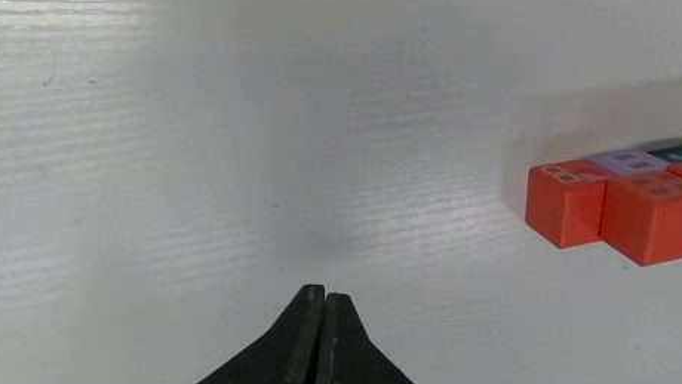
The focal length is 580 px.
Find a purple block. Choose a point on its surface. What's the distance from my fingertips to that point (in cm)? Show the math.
Where the fingertips would meet: pixel (323, 302), depth ~ 14.9 cm
Purple block: pixel (629, 163), depth ~ 26.7 cm
Ahead = object depth - fingertip depth = 26.7 - 14.9 = 11.8 cm
Right of the fingertips ~ 13.6 cm
Down from the fingertips ~ -5.0 cm
Total distance = sqrt(ahead**2 + right**2 + down**2) = sqrt(11.8**2 + 13.6**2 + (-5.0)**2) = 18.7 cm
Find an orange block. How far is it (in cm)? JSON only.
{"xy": [654, 223], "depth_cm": 23.0}
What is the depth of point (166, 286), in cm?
25.1
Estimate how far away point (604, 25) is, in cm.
25.3
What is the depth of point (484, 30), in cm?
24.0
